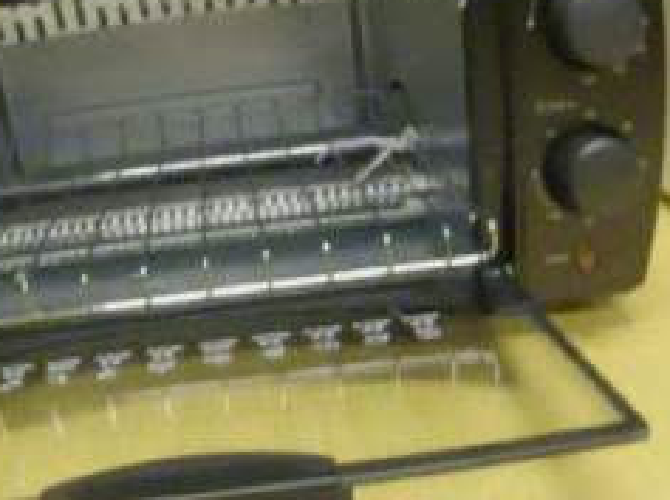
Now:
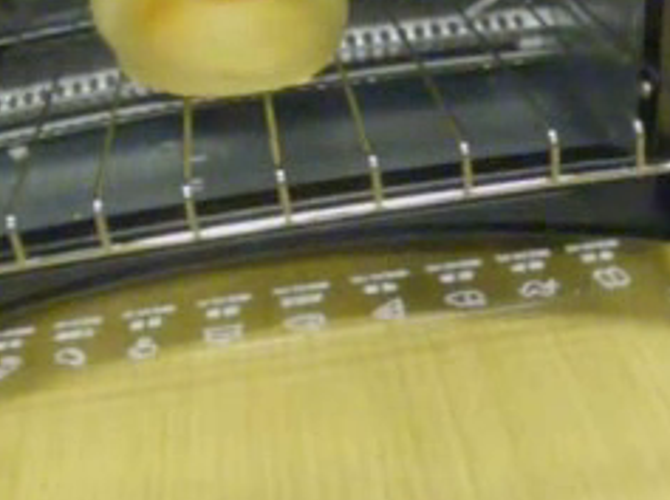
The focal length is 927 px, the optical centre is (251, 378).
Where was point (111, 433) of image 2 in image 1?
[80, 451]
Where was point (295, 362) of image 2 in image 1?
[215, 409]
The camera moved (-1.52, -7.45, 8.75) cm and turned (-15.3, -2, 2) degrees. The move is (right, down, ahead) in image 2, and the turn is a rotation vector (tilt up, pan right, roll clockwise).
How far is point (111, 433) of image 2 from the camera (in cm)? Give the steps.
In image 1: (80, 451)
Lens distortion: too large to triangulate
Depth ≈ 24.7 cm
